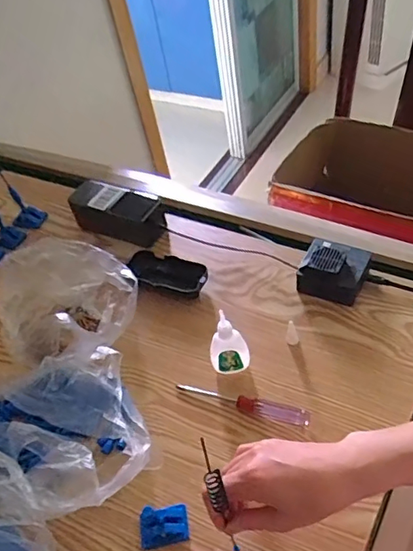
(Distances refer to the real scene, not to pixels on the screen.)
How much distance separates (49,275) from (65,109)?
93.6 centimetres

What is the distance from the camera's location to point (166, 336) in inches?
24.73

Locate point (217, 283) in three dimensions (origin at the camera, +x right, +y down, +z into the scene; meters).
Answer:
(0.016, 0.014, 0.681)

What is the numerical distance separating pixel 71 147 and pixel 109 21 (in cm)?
32.4

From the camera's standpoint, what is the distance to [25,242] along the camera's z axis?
799 millimetres

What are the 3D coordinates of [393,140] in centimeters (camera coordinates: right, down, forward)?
(33.9, -23.9, 92.9)

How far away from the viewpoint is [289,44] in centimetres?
245.4

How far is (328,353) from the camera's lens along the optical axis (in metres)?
0.569

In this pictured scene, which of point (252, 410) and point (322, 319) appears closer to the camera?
point (252, 410)

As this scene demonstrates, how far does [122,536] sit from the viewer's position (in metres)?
0.455

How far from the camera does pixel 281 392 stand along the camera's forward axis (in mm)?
539

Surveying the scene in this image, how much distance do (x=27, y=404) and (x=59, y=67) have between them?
107.8 centimetres

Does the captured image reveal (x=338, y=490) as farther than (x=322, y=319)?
No

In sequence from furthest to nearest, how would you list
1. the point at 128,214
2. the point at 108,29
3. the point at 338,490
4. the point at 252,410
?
the point at 108,29 > the point at 128,214 > the point at 252,410 > the point at 338,490

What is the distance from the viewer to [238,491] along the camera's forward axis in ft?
1.158

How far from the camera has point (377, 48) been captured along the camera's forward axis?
2367 millimetres

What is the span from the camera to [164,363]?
595 mm

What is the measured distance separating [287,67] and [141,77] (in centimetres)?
120.0

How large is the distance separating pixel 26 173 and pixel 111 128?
2.138ft

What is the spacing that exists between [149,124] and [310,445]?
1363 millimetres

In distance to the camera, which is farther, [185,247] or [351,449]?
[185,247]

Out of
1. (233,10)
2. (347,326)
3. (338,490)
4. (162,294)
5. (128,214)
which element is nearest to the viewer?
(338,490)

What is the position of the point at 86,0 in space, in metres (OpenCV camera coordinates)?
(-0.268, -0.625, 1.349)
